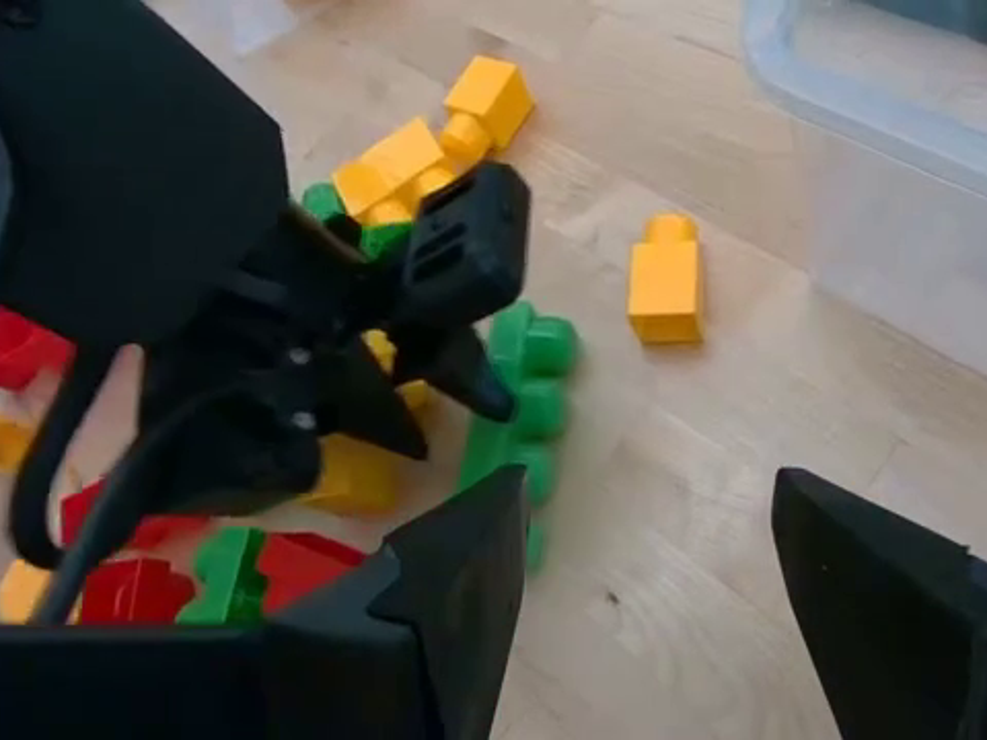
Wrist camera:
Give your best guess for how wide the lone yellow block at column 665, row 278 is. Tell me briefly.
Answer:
Just about 3.4 centimeters.
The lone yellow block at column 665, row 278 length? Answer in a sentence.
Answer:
I'd guess 6.2 centimeters.
